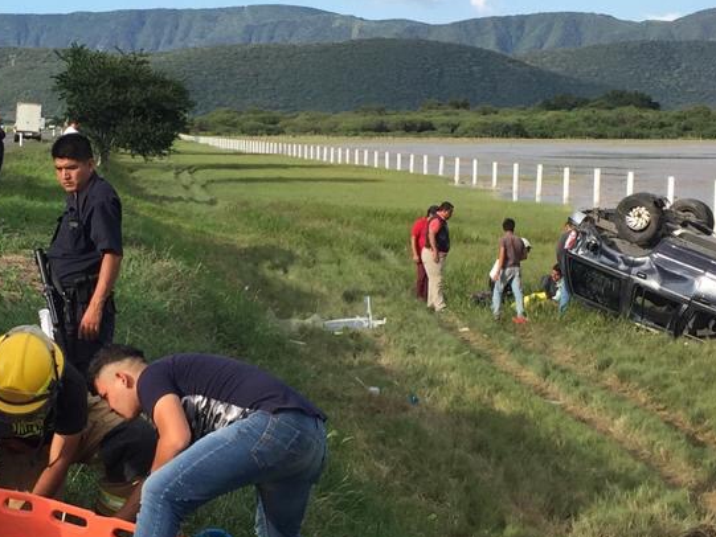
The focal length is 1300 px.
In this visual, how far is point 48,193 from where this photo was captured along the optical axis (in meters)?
23.5

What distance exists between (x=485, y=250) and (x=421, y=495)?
42.6ft

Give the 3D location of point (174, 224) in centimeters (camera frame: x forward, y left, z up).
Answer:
(2304, 329, 80)

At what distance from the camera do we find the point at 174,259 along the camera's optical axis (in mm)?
15081

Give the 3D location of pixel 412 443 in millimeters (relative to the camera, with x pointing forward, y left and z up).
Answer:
(9686, -392, -1295)

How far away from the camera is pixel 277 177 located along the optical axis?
48.2 meters

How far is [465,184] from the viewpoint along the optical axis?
45.3 meters

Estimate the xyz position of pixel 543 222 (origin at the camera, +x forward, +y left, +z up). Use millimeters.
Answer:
(28335, -3916, 976)

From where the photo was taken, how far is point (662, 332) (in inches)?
558

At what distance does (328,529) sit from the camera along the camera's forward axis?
691 centimetres

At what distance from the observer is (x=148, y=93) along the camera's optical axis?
168 feet

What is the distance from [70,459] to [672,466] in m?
5.63

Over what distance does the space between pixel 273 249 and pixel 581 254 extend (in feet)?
22.9

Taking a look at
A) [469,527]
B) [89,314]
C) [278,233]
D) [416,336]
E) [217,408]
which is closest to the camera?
[217,408]

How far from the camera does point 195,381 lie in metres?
4.69

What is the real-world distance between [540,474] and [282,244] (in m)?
13.1

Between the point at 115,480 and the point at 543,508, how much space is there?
385cm

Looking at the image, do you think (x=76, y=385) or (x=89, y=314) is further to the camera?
(x=89, y=314)

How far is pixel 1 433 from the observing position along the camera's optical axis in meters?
4.99

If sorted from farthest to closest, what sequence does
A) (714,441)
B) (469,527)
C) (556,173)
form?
(556,173), (714,441), (469,527)

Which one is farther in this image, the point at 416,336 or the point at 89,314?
the point at 416,336

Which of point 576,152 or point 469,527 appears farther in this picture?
point 576,152

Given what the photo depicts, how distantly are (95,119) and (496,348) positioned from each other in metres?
39.3
